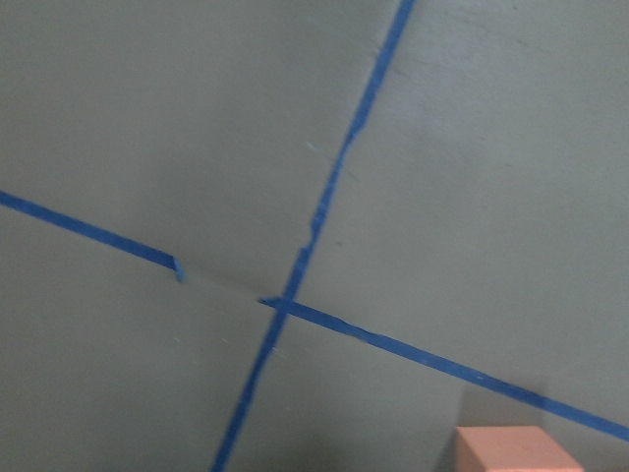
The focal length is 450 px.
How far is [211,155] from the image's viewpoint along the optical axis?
0.334m

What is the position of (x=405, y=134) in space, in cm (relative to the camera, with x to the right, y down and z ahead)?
(6.6, -7.3, 33.2)

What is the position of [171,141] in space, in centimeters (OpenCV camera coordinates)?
(-10.6, -6.9, 33.5)

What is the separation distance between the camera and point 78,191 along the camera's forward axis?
33.6 centimetres

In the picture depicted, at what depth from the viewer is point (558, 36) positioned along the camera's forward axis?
1.082 ft

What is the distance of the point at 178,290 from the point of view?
336mm

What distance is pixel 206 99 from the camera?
33.4 cm

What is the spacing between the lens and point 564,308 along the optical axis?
13.09 inches

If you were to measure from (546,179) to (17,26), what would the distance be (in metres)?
0.408

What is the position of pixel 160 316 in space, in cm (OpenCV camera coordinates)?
(-11.5, 6.0, 33.6)

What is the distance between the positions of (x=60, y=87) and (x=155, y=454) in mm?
282

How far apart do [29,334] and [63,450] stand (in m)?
0.090

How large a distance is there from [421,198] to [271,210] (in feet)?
0.361

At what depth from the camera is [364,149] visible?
333mm

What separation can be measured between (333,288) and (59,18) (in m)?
0.285

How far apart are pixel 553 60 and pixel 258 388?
32.3 centimetres

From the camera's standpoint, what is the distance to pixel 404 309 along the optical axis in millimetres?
334

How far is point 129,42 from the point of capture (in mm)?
334
